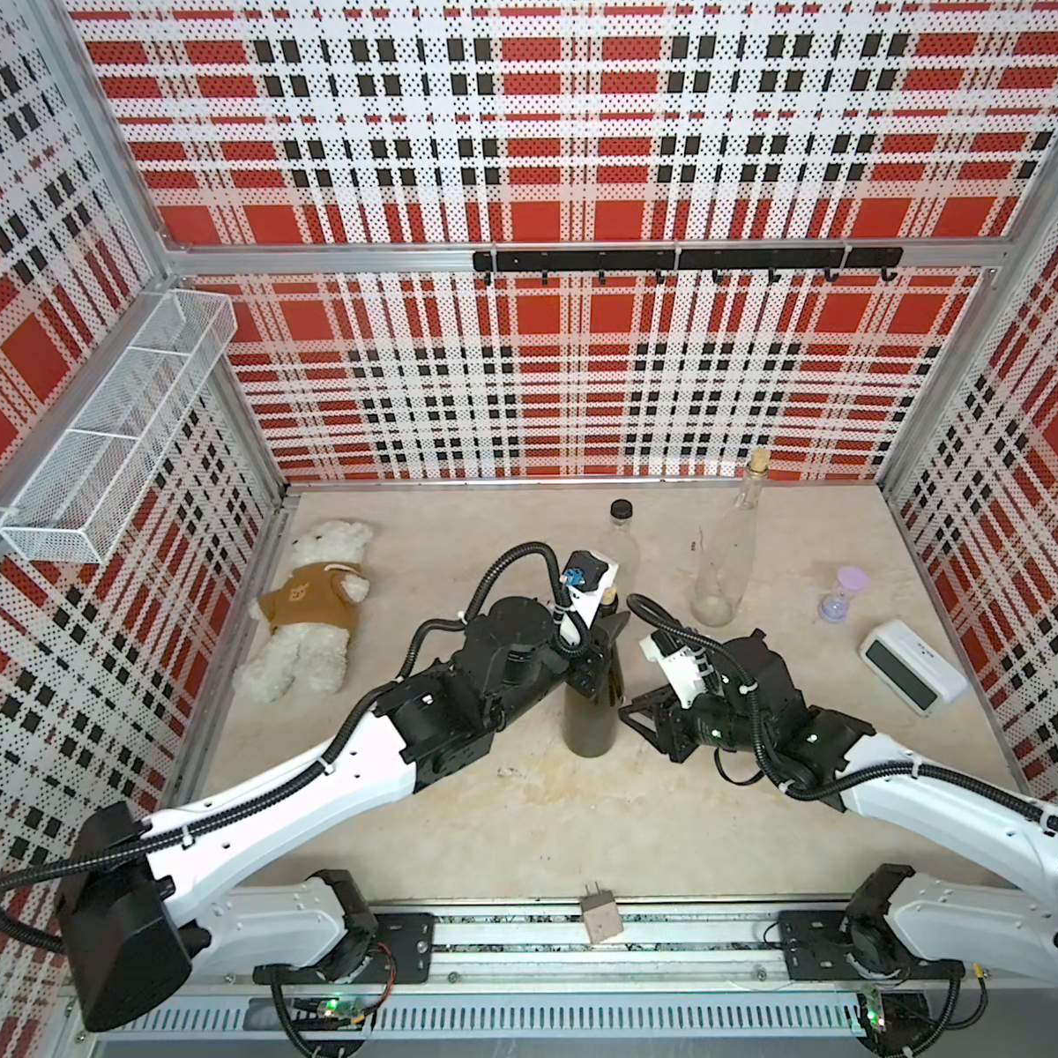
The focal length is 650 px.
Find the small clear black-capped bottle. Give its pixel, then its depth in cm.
(621, 510), 84.3 cm
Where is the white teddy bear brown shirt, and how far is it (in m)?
(308, 614), 0.981 m
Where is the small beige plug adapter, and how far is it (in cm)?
(602, 918), 75.0 cm
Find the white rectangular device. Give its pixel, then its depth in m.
(890, 651), 0.931 m
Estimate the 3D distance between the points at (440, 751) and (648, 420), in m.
0.836
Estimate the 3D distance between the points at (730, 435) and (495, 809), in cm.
78.4
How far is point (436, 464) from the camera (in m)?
1.271
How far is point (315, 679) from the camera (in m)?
0.894
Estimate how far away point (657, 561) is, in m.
1.125
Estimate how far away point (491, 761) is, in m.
0.897
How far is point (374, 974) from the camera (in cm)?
72.8
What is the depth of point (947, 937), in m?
0.579
